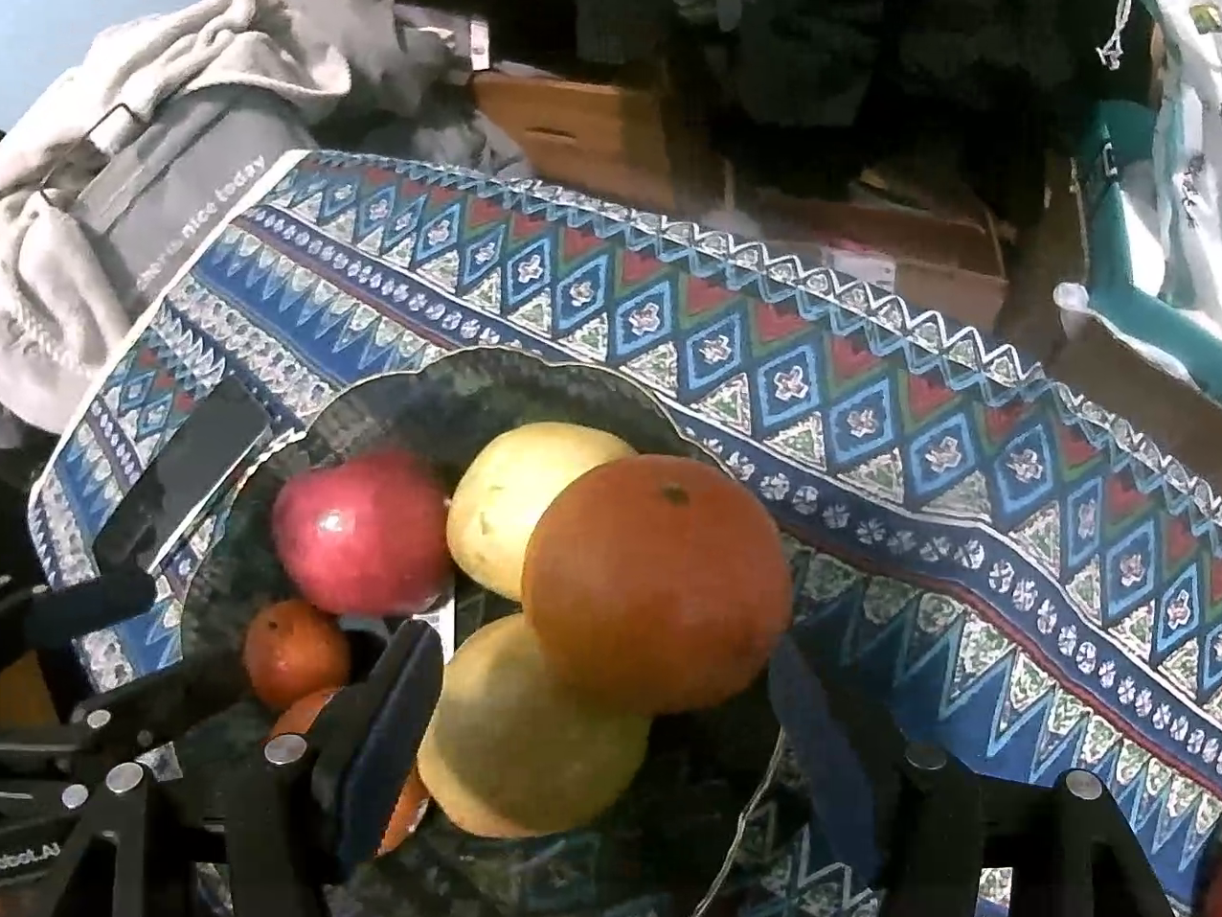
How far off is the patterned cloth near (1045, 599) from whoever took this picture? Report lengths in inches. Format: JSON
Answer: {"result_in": 6.2}
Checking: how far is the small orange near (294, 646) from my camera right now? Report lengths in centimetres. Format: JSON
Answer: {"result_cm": 20.1}
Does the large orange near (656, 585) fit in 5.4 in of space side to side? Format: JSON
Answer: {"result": true}
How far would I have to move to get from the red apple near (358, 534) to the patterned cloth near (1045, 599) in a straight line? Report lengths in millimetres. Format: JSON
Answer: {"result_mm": 241}
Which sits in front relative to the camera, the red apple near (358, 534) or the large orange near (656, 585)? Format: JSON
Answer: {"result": "large orange"}
